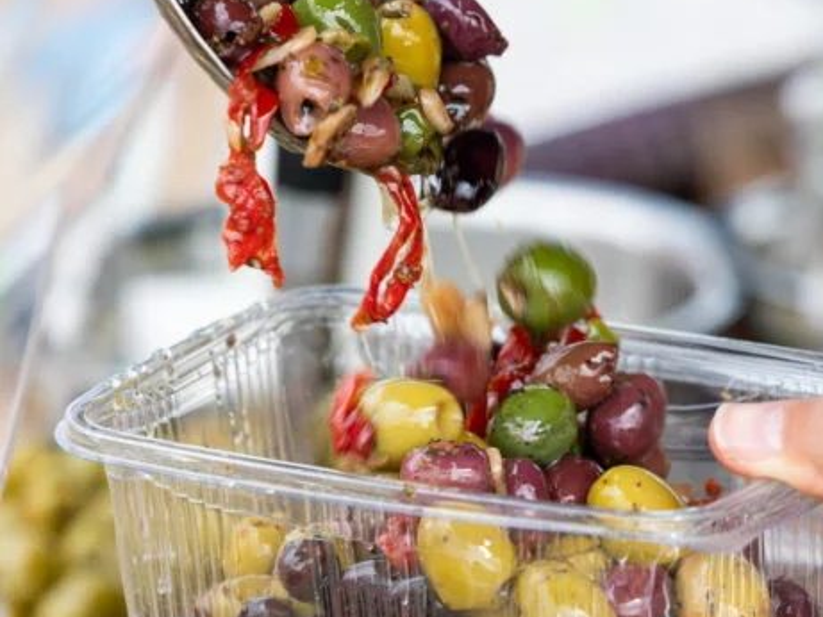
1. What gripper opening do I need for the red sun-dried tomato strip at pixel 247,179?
~0.9 cm.
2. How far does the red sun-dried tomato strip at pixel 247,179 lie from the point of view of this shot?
~47.1 cm.
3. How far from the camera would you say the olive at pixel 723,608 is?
~44.2 cm.
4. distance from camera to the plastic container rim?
~44.0 cm.
